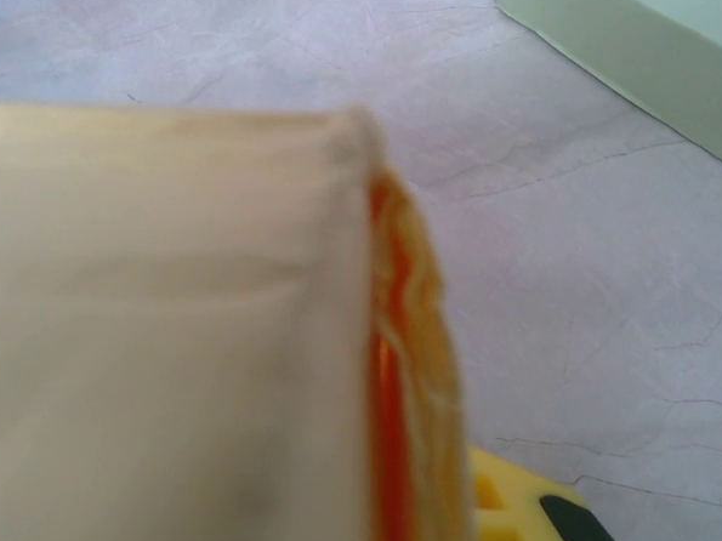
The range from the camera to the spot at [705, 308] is 145 millimeters.
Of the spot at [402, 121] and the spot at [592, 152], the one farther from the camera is the spot at [402, 121].
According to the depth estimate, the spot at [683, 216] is 157 millimeters from the camera.
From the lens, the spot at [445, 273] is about 179 millimeters away.
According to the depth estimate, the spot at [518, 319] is 163 millimeters from the camera.
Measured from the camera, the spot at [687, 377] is 140 millimeters away.
